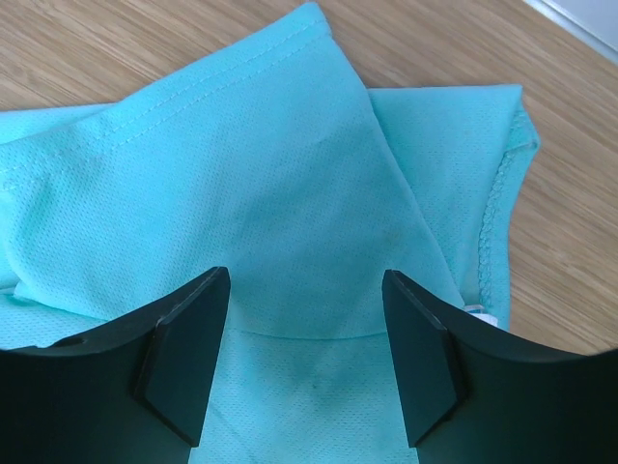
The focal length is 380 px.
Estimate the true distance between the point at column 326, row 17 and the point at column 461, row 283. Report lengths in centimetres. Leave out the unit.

12.8

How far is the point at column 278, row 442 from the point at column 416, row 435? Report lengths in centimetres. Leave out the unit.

8.0

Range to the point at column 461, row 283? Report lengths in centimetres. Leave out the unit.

16.8

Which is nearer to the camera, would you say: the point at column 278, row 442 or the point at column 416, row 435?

point at column 416, row 435

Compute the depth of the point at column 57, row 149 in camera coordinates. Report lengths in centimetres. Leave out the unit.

14.8

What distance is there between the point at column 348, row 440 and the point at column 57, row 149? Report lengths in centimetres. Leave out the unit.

16.9

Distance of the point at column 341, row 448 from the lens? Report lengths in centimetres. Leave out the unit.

16.1

